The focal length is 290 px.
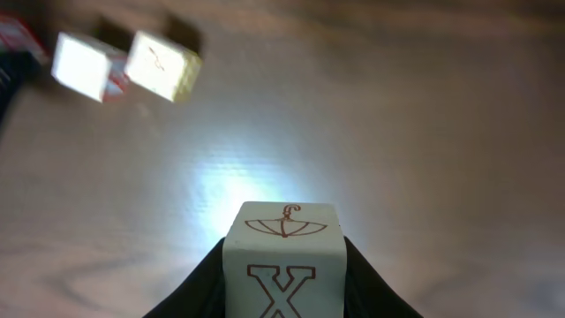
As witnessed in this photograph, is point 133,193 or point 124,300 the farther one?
point 124,300

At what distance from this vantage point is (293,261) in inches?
2.89

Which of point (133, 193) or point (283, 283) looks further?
point (133, 193)

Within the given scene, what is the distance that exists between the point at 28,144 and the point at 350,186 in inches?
10.17

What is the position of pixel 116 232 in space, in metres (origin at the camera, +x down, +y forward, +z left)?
(0.065, 0.245, 0.140)

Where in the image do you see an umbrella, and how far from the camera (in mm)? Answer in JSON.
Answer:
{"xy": [282, 264], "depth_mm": 74}

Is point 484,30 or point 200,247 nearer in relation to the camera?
point 484,30

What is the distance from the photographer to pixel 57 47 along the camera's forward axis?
0.204m

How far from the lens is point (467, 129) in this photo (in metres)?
0.206

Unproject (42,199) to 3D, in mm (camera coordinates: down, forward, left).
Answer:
(35, 240, 200)

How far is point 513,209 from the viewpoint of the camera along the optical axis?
0.221 m

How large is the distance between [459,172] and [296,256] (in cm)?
19.4

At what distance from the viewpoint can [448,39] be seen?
0.191 meters

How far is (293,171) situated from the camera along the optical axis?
22.2 cm

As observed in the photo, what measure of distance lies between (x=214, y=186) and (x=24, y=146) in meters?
0.156

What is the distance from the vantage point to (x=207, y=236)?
24.2 cm

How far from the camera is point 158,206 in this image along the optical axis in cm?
23.6

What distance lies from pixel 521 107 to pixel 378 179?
0.361ft
